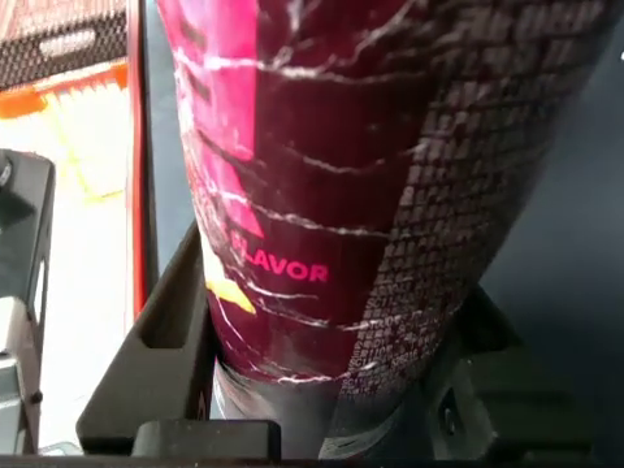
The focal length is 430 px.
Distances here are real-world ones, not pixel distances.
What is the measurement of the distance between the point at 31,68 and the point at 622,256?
75.5cm

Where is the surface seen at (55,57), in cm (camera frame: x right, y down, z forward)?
(-39.3, -27.0, 61.9)

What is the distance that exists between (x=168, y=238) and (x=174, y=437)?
0.162 metres

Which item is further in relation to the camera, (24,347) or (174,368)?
(24,347)

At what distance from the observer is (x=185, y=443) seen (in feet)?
0.202

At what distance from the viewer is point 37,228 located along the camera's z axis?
0.407 m

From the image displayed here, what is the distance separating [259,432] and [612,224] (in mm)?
212

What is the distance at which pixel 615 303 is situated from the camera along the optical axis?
0.185 metres

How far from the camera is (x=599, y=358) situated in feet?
0.566

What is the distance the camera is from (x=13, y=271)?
368mm

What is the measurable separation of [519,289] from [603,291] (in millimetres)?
33

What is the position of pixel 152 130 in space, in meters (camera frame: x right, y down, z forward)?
(-0.105, -0.068, 0.273)

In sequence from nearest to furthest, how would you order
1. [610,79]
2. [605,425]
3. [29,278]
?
[605,425]
[610,79]
[29,278]

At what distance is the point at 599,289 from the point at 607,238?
1.18 inches

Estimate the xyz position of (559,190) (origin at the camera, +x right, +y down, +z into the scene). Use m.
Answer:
(0.126, -0.022, 0.226)

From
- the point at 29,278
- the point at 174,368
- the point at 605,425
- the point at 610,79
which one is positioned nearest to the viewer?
the point at 174,368

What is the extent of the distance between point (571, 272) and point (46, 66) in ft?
2.399

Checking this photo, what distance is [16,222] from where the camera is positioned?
0.407 m

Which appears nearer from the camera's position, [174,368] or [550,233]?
[174,368]

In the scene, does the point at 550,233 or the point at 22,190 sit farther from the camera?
the point at 22,190

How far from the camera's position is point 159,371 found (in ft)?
0.245

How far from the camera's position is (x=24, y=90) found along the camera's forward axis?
2.090ft

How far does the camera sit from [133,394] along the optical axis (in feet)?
0.229
